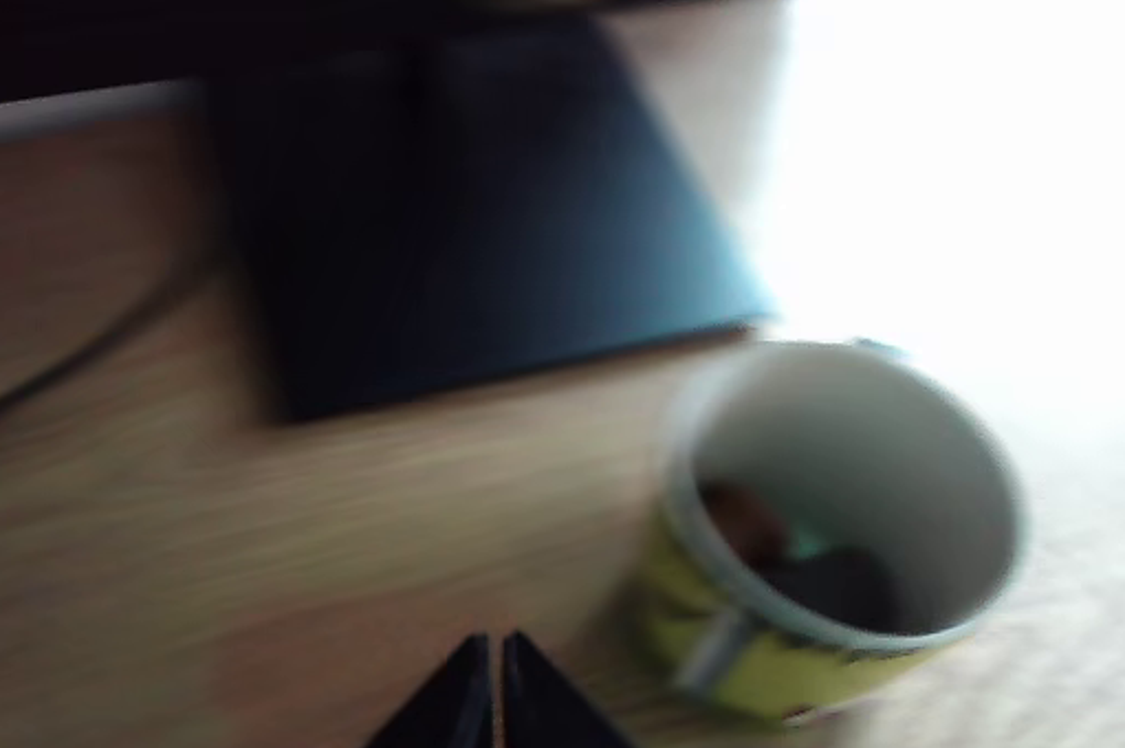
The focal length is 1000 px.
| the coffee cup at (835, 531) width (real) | 0.11 m |
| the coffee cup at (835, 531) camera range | 0.32 m |
